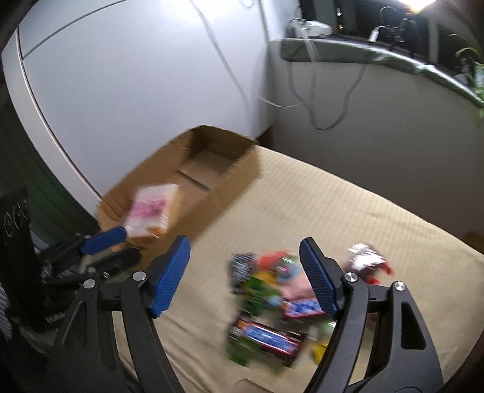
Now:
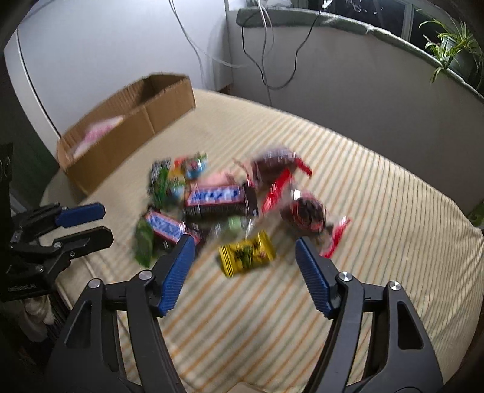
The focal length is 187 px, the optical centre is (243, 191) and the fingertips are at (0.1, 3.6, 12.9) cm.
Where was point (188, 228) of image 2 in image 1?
[287, 335]
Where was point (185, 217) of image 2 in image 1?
[284, 325]
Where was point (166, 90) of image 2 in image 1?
[236, 165]
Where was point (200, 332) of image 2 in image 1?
out of view
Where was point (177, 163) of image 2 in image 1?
[266, 263]
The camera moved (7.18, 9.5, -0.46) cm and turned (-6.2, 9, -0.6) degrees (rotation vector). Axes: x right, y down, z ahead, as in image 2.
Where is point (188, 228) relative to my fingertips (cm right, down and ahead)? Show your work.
In image 1: (287, 335)
Lens distortion: too large to triangulate
Depth by eye ≈ 16.7 cm
Right of the camera ≈ -5.2 cm
Down from the camera ≈ 3.5 cm
Offset = (right, down, depth) − fingertips = (-5.2, 3.5, 16.7) − (0.1, 3.6, 12.9) = (-5.3, -0.1, 3.8) cm
Would closing now pinch that exact spot? no
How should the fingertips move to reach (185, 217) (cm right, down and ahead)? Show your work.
In image 1: (284, 325)
Lens distortion: too large to triangulate
Depth by eye ≈ 17.9 cm
Right of the camera ≈ -5.8 cm
Down from the camera ≈ 2.6 cm
Offset = (right, down, depth) − fingertips = (-5.8, 2.6, 17.9) − (0.1, 3.6, 12.9) = (-5.9, -1.0, 5.0) cm
Would closing now pinch that exact spot? no
